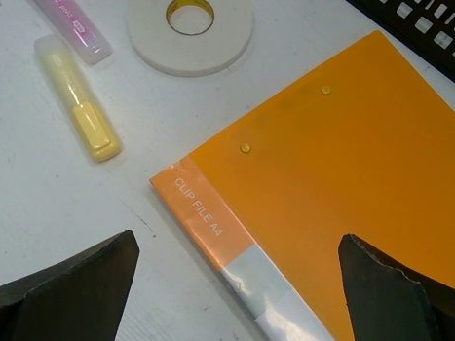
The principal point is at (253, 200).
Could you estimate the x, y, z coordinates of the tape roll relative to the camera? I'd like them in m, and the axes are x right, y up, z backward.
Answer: (-0.067, 0.125, -0.321)
